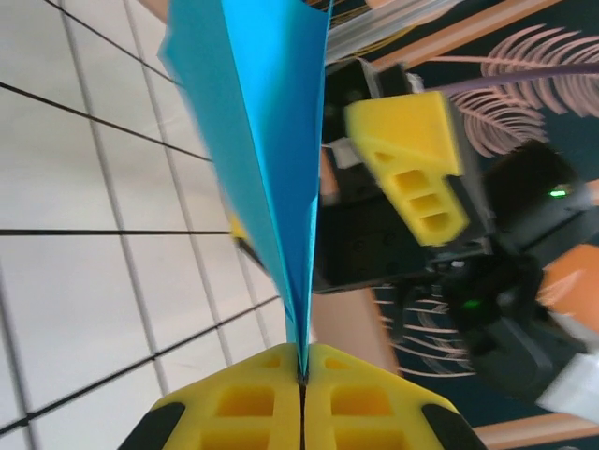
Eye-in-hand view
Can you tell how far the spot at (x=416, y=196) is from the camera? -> about 14 cm
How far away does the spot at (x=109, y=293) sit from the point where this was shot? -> about 26 cm
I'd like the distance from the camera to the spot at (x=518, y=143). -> about 65 cm
